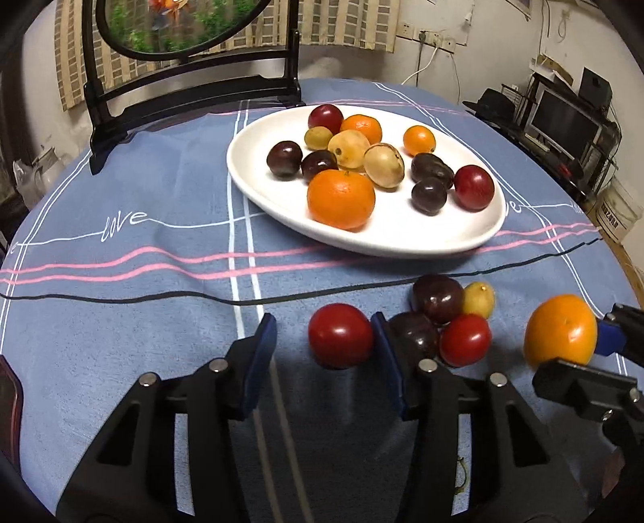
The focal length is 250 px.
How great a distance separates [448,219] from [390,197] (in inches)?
2.12

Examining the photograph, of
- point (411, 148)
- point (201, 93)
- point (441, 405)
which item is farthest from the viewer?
point (201, 93)

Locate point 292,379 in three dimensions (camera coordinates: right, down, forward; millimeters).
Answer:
(-14, 60, 109)

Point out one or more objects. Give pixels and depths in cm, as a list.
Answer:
- tomato (341, 336): 10.0 cm

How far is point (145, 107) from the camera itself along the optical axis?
0.273 m

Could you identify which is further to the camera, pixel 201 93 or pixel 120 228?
pixel 201 93

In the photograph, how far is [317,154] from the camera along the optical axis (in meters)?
0.187

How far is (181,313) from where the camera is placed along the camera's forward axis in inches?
4.79

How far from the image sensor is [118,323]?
0.115 m

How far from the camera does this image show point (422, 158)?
0.671ft

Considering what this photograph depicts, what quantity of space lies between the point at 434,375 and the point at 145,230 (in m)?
0.199

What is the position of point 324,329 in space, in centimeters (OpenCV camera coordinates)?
(0.1, 3.2, 10.3)

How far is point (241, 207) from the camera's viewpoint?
0.184m

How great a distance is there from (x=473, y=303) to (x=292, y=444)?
0.122m

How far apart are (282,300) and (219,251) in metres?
0.058

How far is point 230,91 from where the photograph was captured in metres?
0.312

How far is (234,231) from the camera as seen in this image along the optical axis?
171mm

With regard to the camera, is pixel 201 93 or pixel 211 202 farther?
pixel 201 93
